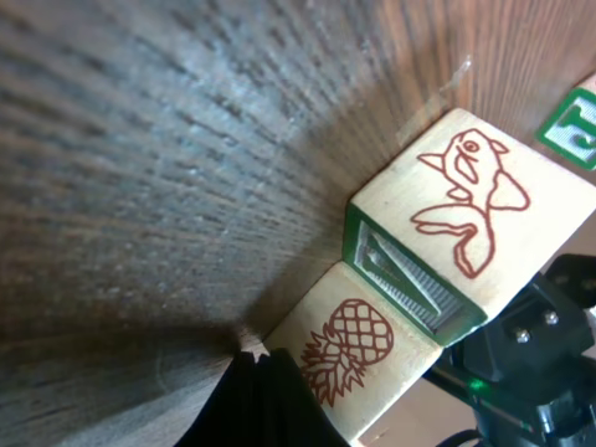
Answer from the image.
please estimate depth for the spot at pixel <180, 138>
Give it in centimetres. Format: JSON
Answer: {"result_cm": 3}
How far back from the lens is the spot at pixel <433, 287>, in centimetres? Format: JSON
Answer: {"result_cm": 7}
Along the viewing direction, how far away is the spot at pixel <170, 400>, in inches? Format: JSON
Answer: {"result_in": 3}
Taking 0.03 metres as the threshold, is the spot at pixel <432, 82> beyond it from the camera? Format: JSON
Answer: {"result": true}
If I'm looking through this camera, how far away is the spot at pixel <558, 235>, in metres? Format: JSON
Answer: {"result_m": 0.07}
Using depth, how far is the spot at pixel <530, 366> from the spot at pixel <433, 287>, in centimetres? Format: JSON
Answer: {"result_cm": 16}
